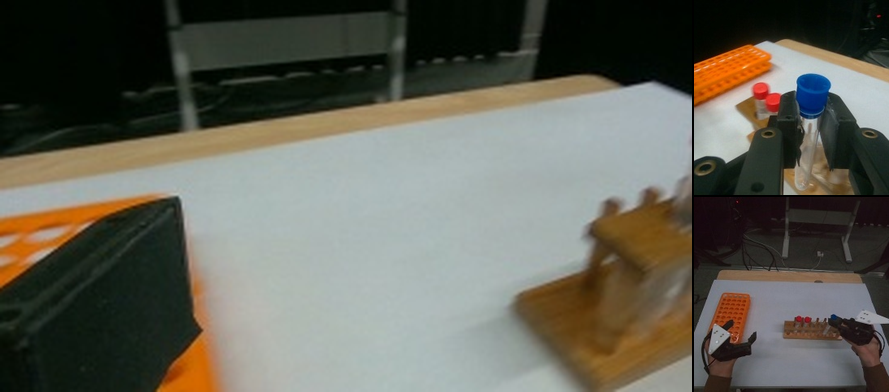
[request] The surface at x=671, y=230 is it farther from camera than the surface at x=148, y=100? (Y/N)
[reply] N
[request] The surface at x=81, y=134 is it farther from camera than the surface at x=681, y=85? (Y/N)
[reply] Y
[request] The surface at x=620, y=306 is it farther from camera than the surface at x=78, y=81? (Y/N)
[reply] N
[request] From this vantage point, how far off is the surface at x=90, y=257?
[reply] 0.071 m
